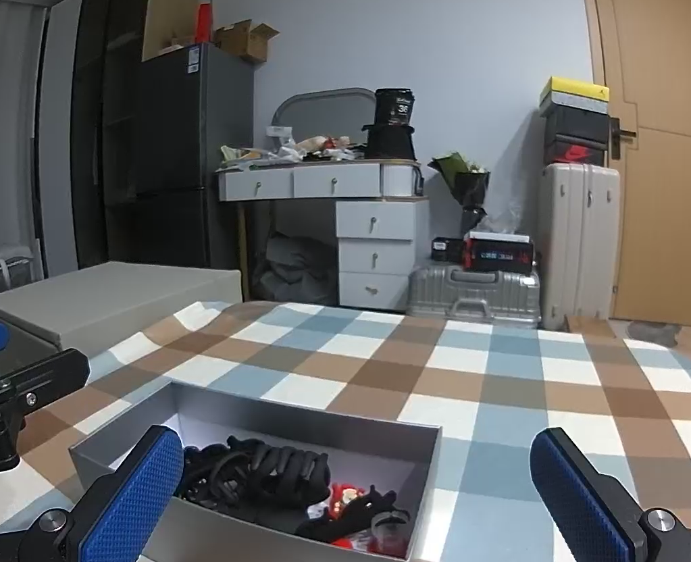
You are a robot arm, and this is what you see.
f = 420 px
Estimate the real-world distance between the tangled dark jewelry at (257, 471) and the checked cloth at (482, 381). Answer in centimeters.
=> 26.2
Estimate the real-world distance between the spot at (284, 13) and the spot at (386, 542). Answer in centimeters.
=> 263.9
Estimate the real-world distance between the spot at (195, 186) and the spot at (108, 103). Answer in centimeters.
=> 103.8
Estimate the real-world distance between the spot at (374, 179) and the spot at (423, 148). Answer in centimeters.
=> 51.9
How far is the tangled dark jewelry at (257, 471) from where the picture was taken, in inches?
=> 8.0
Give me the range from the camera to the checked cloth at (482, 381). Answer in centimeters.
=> 38.9
